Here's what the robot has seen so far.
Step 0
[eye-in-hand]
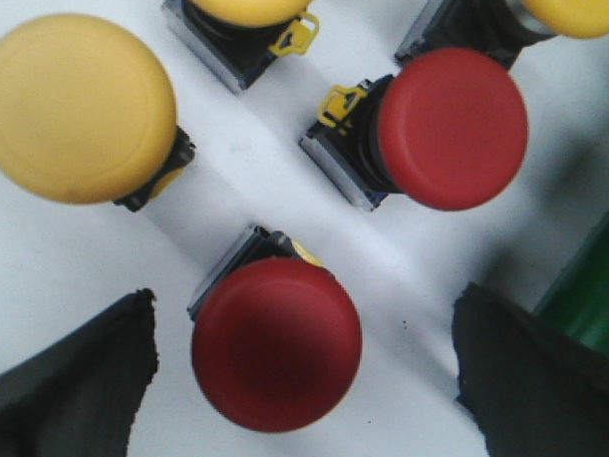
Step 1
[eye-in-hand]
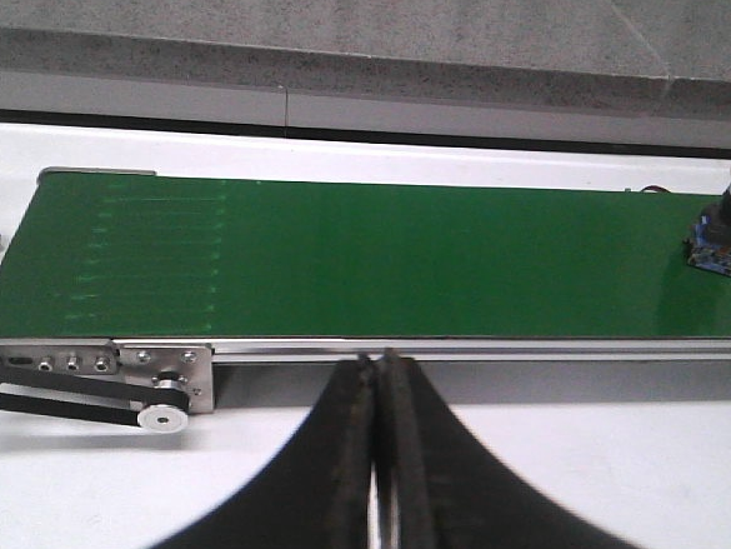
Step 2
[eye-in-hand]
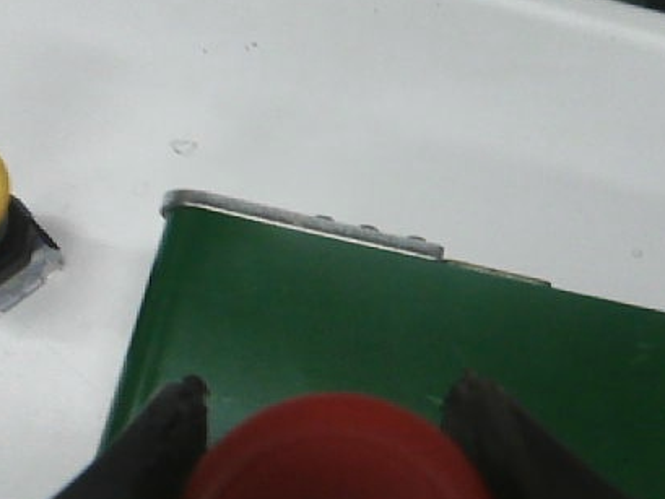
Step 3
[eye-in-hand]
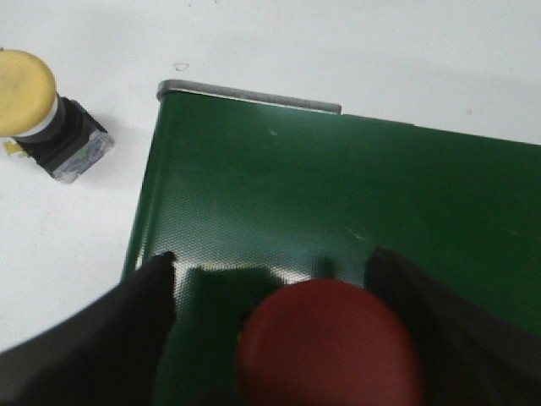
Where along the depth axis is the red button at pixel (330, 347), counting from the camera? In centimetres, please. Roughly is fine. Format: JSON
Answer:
{"value_cm": 9}
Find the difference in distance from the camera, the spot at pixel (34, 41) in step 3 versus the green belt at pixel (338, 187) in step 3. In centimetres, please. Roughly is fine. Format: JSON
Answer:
{"value_cm": 9}
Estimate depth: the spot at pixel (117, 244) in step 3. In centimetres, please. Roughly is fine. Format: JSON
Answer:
{"value_cm": 23}
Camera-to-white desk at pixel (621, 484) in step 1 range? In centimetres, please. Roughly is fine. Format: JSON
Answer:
{"value_cm": 39}
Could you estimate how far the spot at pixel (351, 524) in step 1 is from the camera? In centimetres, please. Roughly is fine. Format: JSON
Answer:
{"value_cm": 6}
